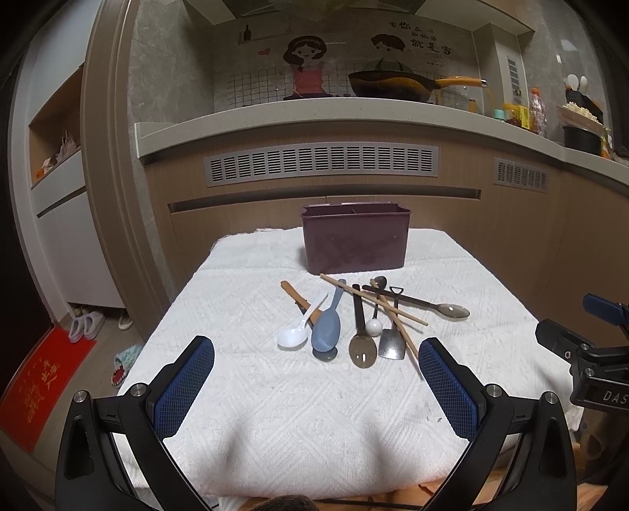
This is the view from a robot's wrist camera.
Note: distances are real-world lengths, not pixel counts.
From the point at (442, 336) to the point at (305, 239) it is 259 millimeters.
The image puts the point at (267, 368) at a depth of 249 millimeters.
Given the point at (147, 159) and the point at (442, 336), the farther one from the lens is the point at (147, 159).
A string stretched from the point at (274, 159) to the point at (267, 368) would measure 466 millimeters.
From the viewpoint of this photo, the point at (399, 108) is 443 millimeters away.
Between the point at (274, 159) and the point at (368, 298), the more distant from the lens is the point at (274, 159).
